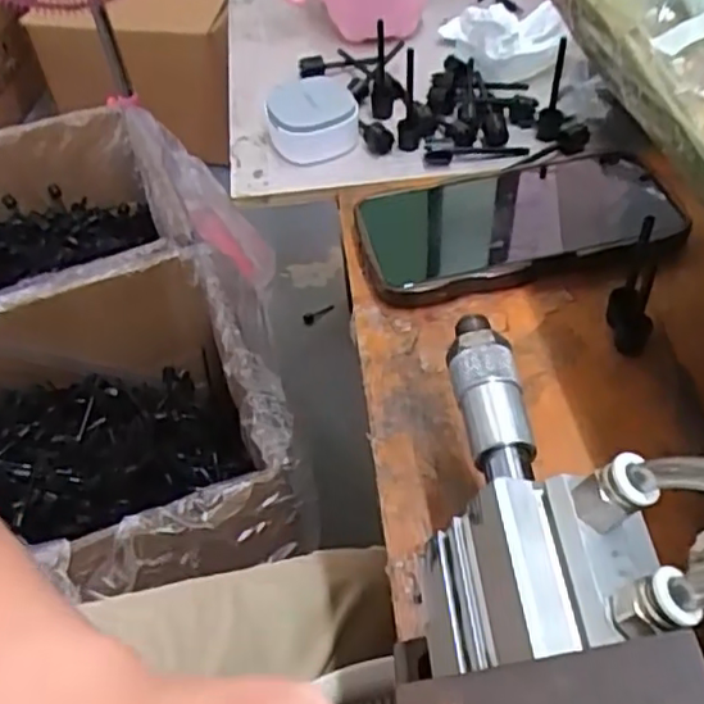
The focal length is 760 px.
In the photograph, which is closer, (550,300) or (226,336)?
(550,300)

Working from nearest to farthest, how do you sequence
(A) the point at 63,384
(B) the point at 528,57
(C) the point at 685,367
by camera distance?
(C) the point at 685,367
(B) the point at 528,57
(A) the point at 63,384

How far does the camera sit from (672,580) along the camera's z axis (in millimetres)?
181

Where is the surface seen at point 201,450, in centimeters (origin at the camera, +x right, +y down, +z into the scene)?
(-17.4, 11.4, 87.5)

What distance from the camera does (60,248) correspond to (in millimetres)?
959

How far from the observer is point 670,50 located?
0.27 m

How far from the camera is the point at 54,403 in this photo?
34.60 inches

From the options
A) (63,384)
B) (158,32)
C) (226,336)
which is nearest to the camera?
(226,336)

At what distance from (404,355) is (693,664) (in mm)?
219

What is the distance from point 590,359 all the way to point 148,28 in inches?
53.92

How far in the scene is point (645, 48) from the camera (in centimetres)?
27.6

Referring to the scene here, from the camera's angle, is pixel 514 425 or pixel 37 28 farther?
pixel 37 28

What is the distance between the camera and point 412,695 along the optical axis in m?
0.18

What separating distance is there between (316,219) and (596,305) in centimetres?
99.0

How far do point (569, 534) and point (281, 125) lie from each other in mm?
324

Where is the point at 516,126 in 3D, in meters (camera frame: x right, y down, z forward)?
(0.104, -0.142, 0.482)

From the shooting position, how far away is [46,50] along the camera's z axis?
1.55 m

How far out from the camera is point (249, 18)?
59.7 cm

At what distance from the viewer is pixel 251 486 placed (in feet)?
2.04

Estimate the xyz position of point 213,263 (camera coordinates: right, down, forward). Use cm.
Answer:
(-14.8, -9.4, 80.7)

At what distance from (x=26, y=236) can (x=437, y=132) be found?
70.3 cm

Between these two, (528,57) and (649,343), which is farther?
(528,57)

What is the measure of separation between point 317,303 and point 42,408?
0.59 m
